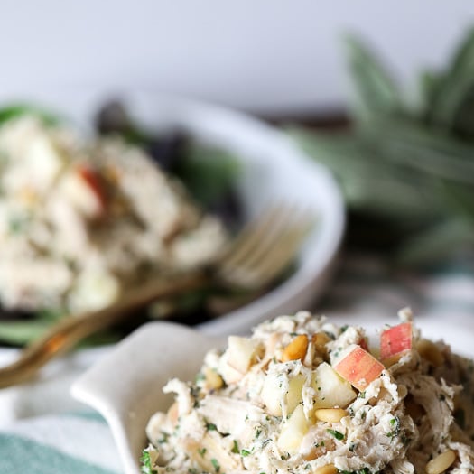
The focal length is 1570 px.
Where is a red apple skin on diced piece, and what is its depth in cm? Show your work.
Position in the image: (95, 186)
Edges: (84, 165), (106, 211)
Apparent size = sqrt((106 - 84)^2 + (211 - 165)^2) = 51 px
Physical size: about 2.0 cm
Distance = focal length * physical size / apparent size = 1570 * 2.0 / 51 = 61.6 cm
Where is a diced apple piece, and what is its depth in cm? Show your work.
Position in the image: (42, 160)
Edges: (40, 132), (45, 187)
Apparent size = sqrt((45 - 40)^2 + (187 - 132)^2) = 55 px
Physical size: about 2.2 cm
Distance = focal length * physical size / apparent size = 1570 * 2.2 / 55 = 62.8 cm
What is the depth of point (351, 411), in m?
0.454
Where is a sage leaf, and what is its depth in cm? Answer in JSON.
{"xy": [462, 76], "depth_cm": 69.9}
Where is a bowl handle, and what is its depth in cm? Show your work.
Position in the image: (139, 369)
Edges: (80, 401), (201, 335)
Apparent size = sqrt((201 - 80)^2 + (401 - 335)^2) = 138 px
Physical size: about 4.4 cm
Distance = focal length * physical size / apparent size = 1570 * 4.4 / 138 = 50.1 cm
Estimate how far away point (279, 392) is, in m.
0.456
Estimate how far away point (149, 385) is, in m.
0.497
